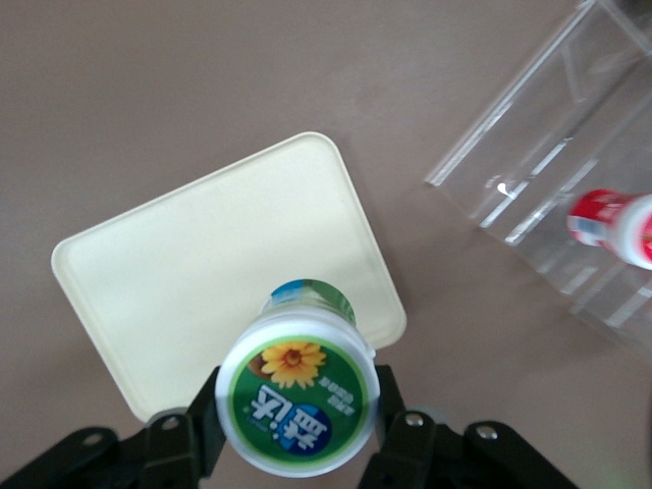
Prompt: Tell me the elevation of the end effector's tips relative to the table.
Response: roughly 307 mm

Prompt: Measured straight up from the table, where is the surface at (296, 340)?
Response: roughly 334 mm

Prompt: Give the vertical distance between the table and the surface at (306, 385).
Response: roughly 334 mm

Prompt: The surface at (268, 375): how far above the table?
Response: roughly 335 mm

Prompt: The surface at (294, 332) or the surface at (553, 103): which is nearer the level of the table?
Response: the surface at (553, 103)

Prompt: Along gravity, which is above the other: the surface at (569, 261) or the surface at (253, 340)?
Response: the surface at (253, 340)

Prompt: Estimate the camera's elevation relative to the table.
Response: roughly 448 mm

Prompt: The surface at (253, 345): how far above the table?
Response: roughly 334 mm

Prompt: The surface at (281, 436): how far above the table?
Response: roughly 336 mm

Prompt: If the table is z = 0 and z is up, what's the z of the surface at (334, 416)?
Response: roughly 335 mm

